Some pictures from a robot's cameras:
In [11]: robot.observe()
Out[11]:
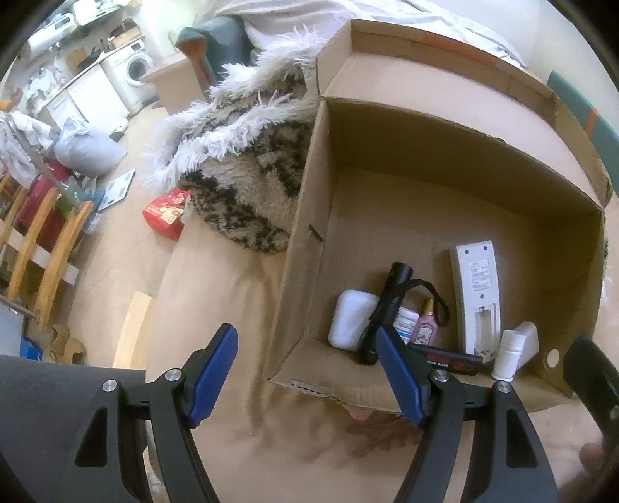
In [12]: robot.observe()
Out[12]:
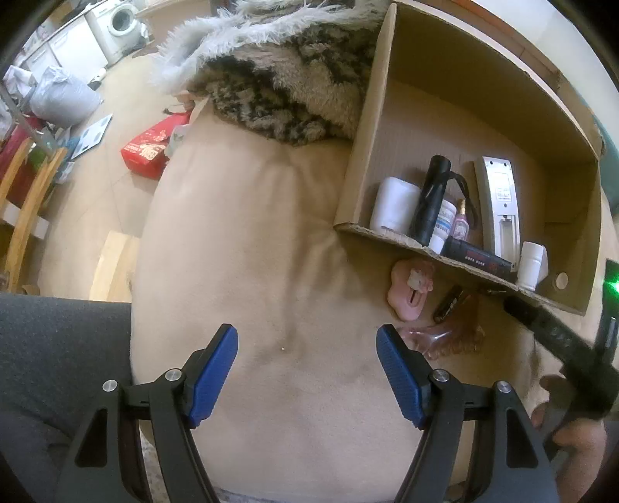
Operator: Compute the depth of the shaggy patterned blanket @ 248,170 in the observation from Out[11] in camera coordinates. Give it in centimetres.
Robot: roughly 21.5 centimetres
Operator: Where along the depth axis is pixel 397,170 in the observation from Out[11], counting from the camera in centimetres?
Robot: roughly 20.3 centimetres
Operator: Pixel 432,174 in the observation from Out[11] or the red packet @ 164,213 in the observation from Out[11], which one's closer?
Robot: pixel 432,174 in the observation from Out[11]
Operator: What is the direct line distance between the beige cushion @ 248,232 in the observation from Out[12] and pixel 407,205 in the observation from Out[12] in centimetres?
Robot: roughly 13.3 centimetres
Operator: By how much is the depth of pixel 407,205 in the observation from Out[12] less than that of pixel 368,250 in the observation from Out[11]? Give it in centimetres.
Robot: 3.8 centimetres
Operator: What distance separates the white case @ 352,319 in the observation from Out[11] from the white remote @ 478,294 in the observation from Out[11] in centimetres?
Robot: roughly 12.3 centimetres
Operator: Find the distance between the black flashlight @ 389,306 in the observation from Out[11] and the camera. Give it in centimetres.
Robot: roughly 18.4 centimetres
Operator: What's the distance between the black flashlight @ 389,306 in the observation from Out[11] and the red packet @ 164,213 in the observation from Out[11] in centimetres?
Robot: roughly 89.2 centimetres
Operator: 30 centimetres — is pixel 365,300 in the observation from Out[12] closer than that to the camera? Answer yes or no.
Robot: yes
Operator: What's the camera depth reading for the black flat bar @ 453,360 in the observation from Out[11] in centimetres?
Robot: roughly 17.2 centimetres
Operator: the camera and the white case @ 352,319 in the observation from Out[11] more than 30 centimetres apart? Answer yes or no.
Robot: no
